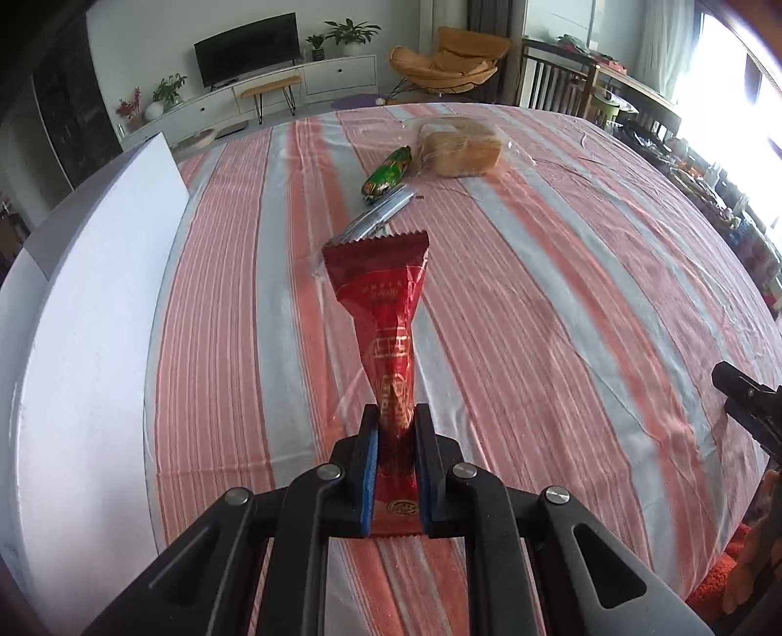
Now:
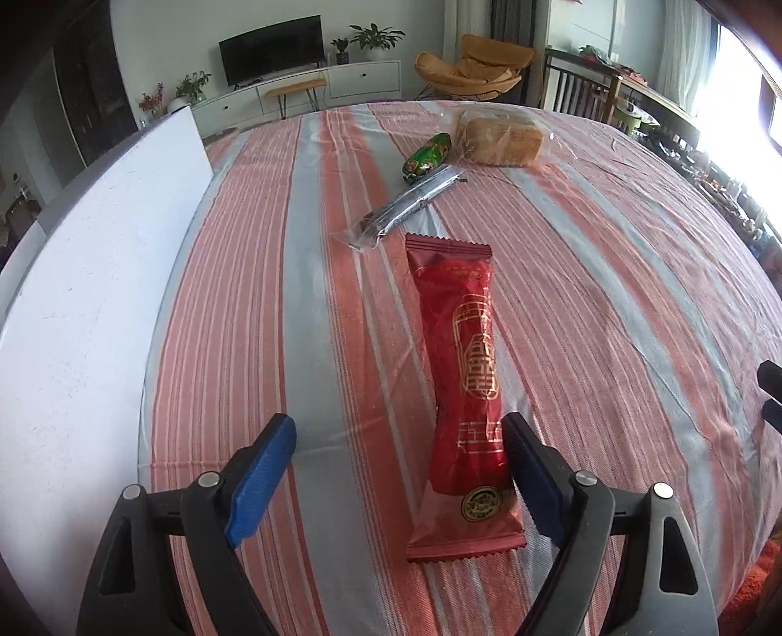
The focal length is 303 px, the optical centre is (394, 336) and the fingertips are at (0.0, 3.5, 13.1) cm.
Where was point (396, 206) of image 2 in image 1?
[353, 232]
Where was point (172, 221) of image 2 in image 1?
[153, 247]
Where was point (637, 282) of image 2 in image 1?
[588, 289]
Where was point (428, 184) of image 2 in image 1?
[384, 206]
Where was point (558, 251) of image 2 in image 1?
[508, 264]
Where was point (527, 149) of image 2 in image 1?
[485, 158]
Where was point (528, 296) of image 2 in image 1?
[473, 312]
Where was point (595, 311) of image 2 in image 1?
[539, 323]
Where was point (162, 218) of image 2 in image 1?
[145, 249]
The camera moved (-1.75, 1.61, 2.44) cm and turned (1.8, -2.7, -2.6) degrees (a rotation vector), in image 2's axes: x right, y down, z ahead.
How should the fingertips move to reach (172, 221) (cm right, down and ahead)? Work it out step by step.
Match in image 1: (153, 247)
Lens distortion: too large to triangulate
Depth by eye: about 19.3 cm
Right of the camera: about -19.1 cm
Down from the camera: about -9.8 cm
From the fingertips = (right, down, depth) - fingertips = (-19.1, -9.8, 19.3) - (0.0, 3.5, 13.1) = (-19.1, -13.3, 6.2) cm
Would closing now pinch that exact spot? no
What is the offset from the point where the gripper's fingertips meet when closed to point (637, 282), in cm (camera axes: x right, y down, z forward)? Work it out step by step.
Match in image 1: (588, 289)
Lens distortion: too large to triangulate
Depth by eye: about 16.5 cm
Right of the camera: about 17.7 cm
Down from the camera: about -3.9 cm
From the fingertips = (right, down, depth) - fingertips = (17.7, -3.9, 16.5) - (0.0, 3.5, 13.1) = (17.7, -7.4, 3.4) cm
Would closing now pinch that exact spot? no
